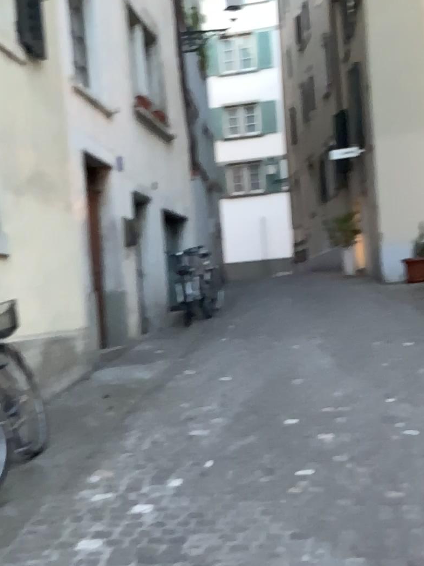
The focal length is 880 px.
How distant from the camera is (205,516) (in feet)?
12.4

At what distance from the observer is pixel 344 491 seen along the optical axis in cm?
402

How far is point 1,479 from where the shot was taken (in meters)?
4.36

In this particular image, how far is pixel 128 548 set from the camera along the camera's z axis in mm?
3445
